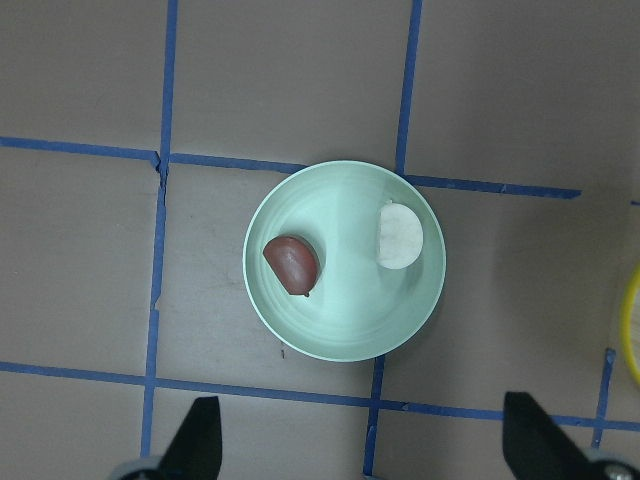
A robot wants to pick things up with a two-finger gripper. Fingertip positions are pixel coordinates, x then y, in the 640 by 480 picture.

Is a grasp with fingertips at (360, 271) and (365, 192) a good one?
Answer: No

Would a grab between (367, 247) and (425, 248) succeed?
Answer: Yes

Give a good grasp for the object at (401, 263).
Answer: [[366, 233], [428, 234]]

